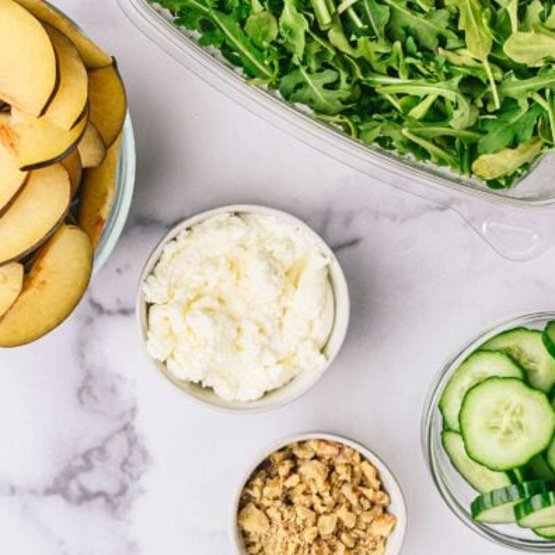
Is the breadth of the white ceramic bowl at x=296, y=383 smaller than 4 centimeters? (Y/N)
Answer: N
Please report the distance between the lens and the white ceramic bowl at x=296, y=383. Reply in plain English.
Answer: The distance from the camera to the white ceramic bowl at x=296, y=383 comes out to 59.6 centimeters.
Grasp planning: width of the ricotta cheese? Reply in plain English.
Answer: To grasp the ricotta cheese, the gripper must open about 7.3 centimeters.
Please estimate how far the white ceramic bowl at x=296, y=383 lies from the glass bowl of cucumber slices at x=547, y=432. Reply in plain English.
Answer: The Euclidean distance from the white ceramic bowl at x=296, y=383 to the glass bowl of cucumber slices at x=547, y=432 measures 9.1 centimeters.
